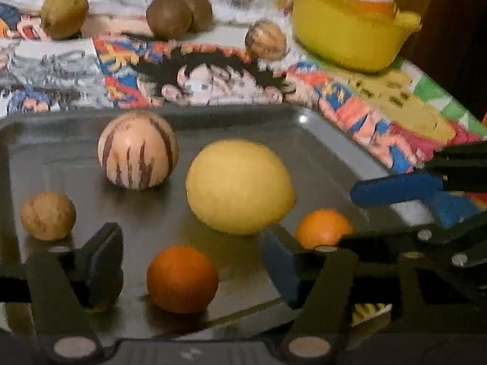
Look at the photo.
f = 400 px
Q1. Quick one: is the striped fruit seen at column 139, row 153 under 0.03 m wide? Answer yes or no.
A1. no

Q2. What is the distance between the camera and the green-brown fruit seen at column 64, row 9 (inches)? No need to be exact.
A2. 16

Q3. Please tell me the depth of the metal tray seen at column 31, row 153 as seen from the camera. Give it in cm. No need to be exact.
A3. 26

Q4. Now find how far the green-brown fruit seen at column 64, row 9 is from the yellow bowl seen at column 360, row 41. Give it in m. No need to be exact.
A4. 0.38

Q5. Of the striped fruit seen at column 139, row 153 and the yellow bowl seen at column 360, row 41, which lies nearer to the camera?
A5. striped fruit

